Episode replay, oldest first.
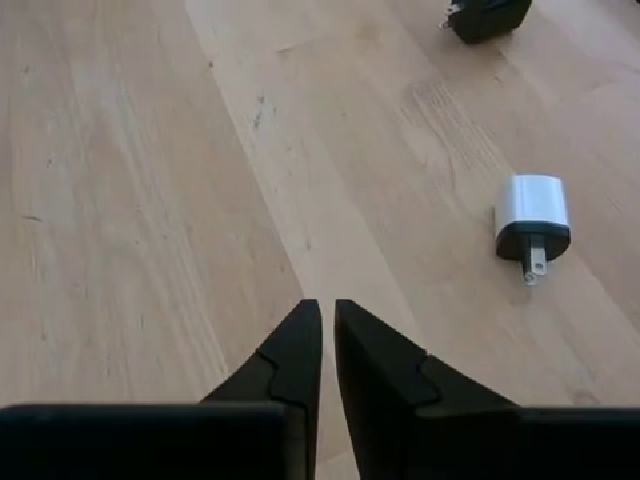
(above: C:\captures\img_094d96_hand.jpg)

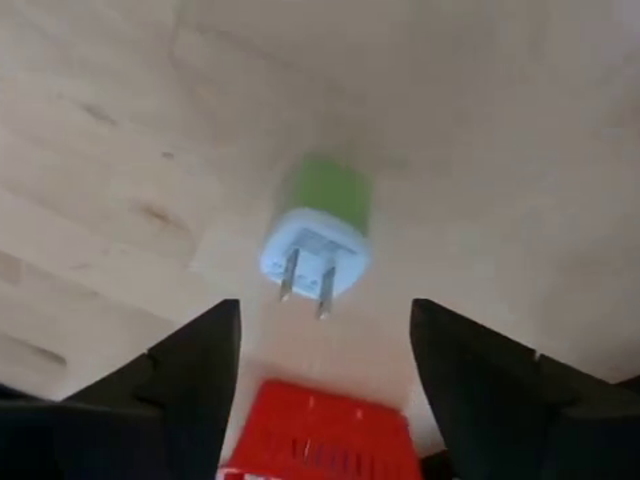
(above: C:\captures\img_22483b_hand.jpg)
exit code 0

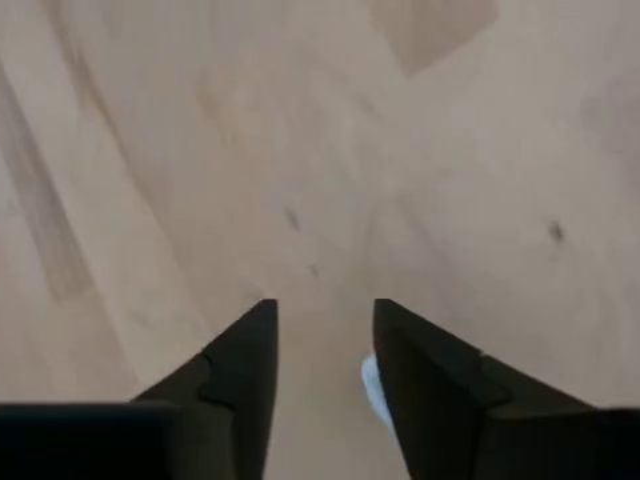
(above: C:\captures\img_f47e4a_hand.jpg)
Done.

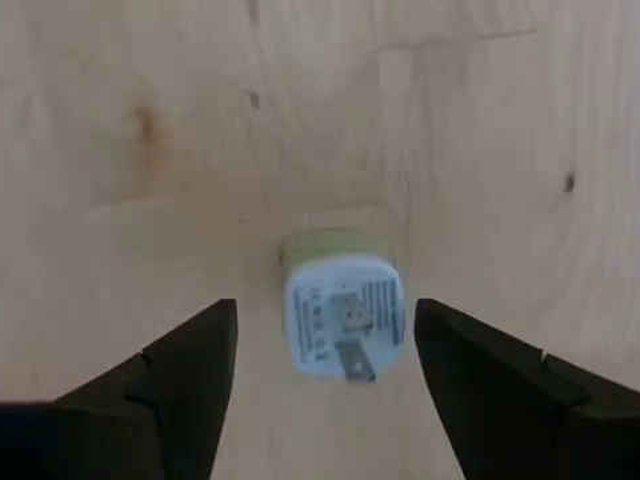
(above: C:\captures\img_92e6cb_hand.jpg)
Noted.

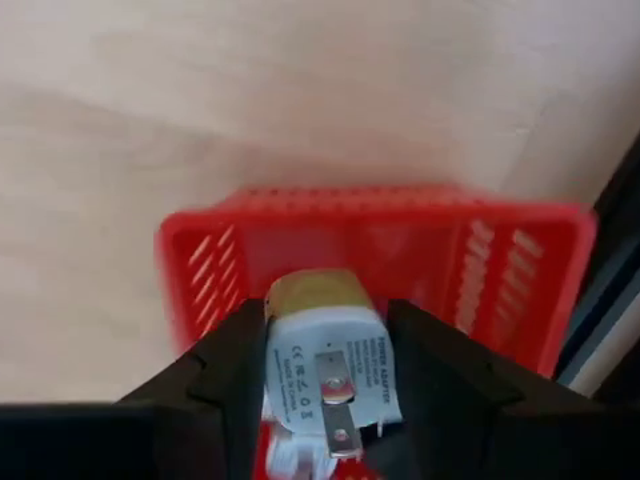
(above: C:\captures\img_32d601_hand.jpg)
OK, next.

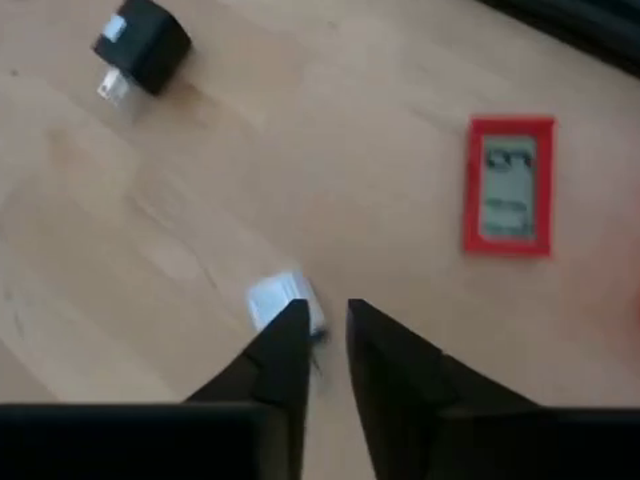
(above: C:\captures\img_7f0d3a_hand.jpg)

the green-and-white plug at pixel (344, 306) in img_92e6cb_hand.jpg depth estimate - 0.11 metres.
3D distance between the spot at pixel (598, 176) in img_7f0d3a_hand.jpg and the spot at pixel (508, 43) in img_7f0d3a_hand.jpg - 0.07 metres.
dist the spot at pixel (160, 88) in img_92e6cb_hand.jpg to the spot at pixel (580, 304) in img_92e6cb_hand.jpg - 0.15 metres.
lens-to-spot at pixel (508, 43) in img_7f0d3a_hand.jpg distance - 0.21 metres.
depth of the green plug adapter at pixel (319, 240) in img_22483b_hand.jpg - 0.13 metres.
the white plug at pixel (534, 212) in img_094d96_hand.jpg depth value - 0.21 metres.
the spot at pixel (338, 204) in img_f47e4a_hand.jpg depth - 0.20 metres.
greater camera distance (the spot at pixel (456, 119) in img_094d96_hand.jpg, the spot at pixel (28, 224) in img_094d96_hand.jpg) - The spot at pixel (456, 119) in img_094d96_hand.jpg.
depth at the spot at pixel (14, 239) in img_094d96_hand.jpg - 0.23 metres.
